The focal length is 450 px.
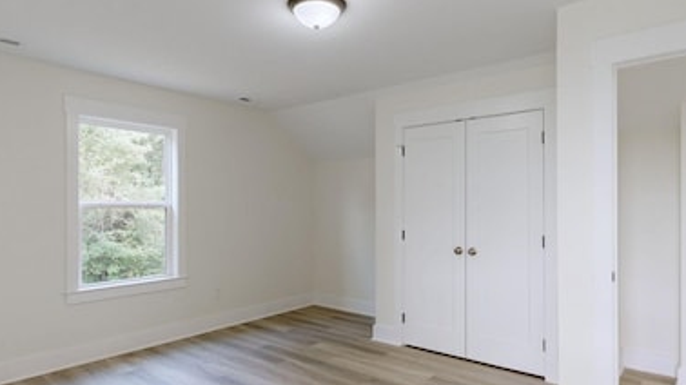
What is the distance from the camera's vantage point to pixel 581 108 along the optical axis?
95.4 inches

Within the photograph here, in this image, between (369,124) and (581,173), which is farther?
(369,124)

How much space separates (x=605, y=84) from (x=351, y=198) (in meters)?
3.40

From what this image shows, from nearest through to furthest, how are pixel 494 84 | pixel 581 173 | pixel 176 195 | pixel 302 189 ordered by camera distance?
pixel 581 173 < pixel 494 84 < pixel 176 195 < pixel 302 189

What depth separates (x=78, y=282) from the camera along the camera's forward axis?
11.9ft

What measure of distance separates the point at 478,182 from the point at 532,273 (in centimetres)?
82

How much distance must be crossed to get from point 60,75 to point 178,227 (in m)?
1.61

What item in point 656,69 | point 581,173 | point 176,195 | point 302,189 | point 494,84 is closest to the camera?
point 581,173

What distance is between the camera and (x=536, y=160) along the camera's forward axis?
134 inches

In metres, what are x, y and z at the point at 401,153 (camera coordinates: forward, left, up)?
(4.14, -0.54, 0.35)

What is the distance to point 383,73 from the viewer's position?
376cm

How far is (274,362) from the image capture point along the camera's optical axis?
3.58 metres

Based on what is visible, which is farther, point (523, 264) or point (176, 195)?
point (176, 195)

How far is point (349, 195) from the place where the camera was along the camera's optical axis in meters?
5.48

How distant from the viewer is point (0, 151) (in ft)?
10.6

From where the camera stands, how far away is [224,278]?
474cm

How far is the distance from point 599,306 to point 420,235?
1817 millimetres

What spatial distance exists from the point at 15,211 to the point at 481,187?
140 inches

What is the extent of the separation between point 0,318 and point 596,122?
13.3 ft

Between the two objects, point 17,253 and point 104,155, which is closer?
point 17,253

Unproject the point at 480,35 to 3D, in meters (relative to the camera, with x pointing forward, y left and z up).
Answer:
(2.96, -0.88, 1.01)

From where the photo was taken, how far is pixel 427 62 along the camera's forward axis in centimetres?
348

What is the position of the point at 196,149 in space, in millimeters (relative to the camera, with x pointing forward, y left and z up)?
(4500, 1460, 420)
